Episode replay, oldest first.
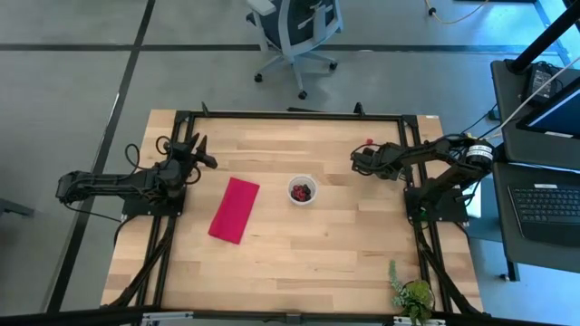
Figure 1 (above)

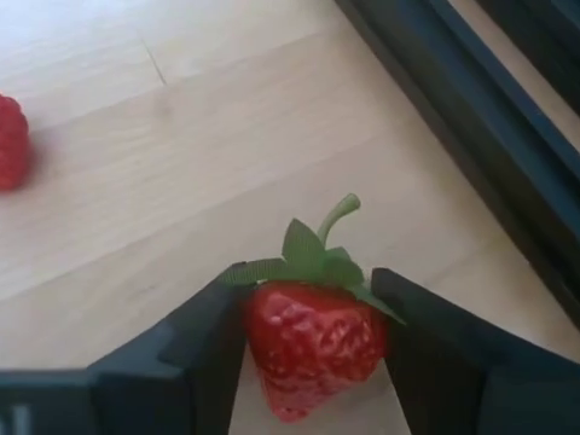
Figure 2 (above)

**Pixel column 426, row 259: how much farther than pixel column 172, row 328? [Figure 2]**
Looks like 53 mm.

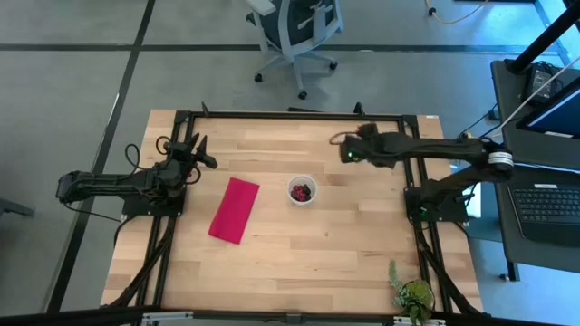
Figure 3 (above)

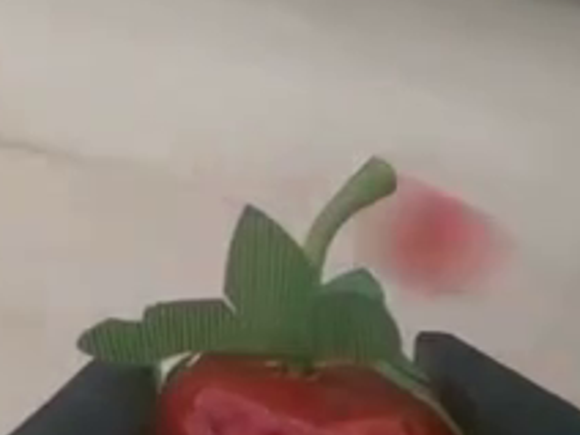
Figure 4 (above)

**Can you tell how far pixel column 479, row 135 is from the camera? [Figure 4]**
Its depth is about 293 mm.

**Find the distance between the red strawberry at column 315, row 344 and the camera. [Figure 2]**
82 mm, roughly.

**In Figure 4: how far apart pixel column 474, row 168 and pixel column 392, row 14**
Around 59 mm.

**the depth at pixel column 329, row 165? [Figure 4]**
It's roughly 277 mm from the lens.

